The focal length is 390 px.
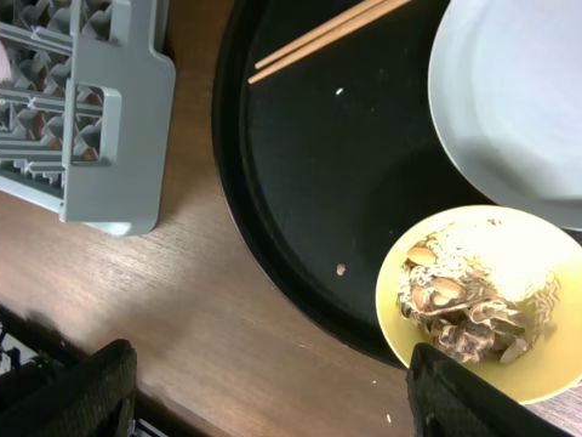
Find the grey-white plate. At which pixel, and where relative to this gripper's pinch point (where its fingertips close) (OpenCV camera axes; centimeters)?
[552,111], offset (16.5, -10.0, 15.2)

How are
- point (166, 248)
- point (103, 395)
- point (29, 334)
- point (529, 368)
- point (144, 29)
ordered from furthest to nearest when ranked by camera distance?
1. point (29, 334)
2. point (166, 248)
3. point (144, 29)
4. point (529, 368)
5. point (103, 395)

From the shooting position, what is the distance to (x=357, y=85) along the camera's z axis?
0.969 feet

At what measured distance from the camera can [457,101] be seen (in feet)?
0.859

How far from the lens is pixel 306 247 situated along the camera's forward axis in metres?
0.327

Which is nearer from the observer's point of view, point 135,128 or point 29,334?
point 135,128

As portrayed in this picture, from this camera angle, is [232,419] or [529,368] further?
[232,419]

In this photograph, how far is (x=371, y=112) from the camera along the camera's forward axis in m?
0.294

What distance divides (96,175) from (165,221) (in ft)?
0.298

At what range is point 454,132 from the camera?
0.262 m

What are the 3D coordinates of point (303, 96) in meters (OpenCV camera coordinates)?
(0.010, -0.097, 0.313)

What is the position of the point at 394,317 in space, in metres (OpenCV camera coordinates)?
(0.069, 0.066, 0.267)

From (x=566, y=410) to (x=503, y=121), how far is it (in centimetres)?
19.5

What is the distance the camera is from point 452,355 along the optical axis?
0.254 m

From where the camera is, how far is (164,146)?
372 millimetres

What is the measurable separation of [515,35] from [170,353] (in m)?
0.402

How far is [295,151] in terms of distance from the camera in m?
0.322

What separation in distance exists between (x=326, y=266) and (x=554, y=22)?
218 mm
